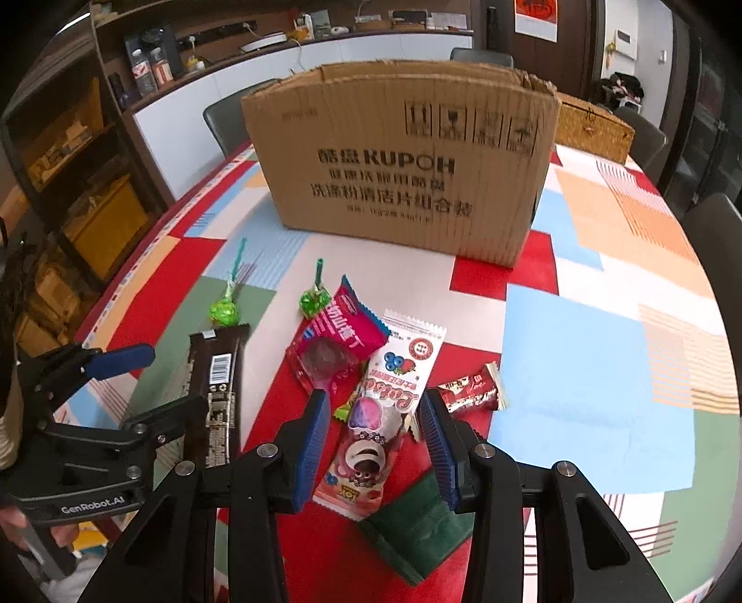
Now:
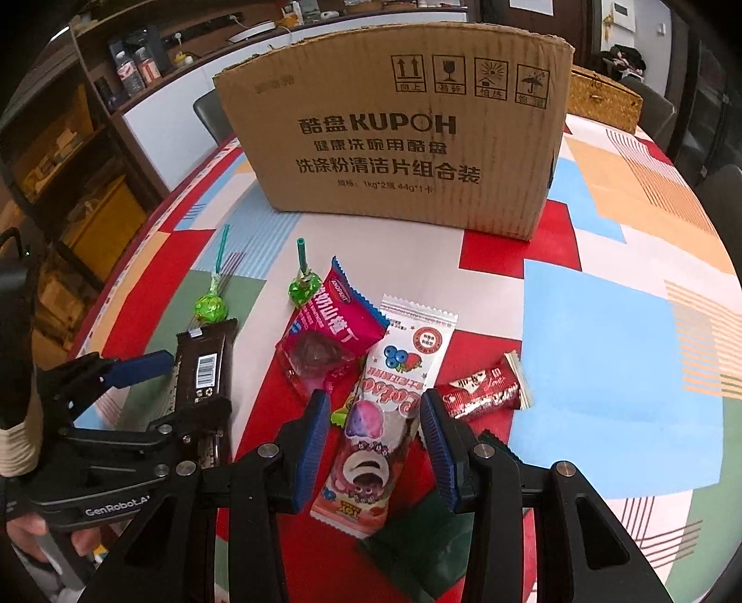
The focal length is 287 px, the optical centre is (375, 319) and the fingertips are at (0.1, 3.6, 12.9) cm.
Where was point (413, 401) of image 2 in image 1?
[407, 398]
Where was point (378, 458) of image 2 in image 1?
[376, 447]
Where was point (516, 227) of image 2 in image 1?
[501, 256]
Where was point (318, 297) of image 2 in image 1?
[330, 308]
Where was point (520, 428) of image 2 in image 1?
[498, 425]
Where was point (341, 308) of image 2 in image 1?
[349, 319]
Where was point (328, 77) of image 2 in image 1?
[348, 115]
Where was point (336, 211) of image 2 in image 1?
[343, 232]
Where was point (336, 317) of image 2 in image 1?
[345, 326]
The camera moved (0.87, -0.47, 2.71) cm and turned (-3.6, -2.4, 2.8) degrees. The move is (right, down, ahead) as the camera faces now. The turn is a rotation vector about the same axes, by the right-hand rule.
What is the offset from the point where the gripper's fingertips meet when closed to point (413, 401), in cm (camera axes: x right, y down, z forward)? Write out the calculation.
In image 1: (407, 398)
Lens distortion: small
With the camera's turn undone = (407, 398) rotated by (3.6, 2.4, -2.8) degrees = (422, 377)
Parallax in y = 377 - 401 = -24 px
Pixels from centre = 377 - 319 = 58 px
Depth = (focal length * move down - pixels from centre * move ahead) / parallax = (287 * (-0.47) - 58 * 2.71) / (-24) = (-134.89 - 157.18) / (-24) = -292.07 / (-24) = 12.2 cm
Right of the camera = (x - centre x) * depth / focal length = (413 - 375) * 12.2 / 287 = 1.6 cm
Down from the camera = (y - centre y) * depth / focal length = (401 - 319) * 12.2 / 287 = 3.5 cm
From the fingertips = (right, down, depth) - fingertips = (1.6, 3.5, 12.2) - (0.1, 3.6, 12.9) = (1.5, -0.1, -0.7) cm
Would closing now pinch that exact spot? yes
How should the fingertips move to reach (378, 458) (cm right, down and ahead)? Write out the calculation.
In image 1: (376, 447)
Lens distortion: too large to triangulate
Depth: about 12.3 cm
Right of the camera: about 0.1 cm
Down from the camera: about 6.5 cm
From the fingertips = (right, down, depth) - fingertips = (0.1, 6.5, 12.3) - (0.1, 3.6, 12.9) = (0.0, 2.9, -0.6) cm
Would closing now pinch that exact spot? no
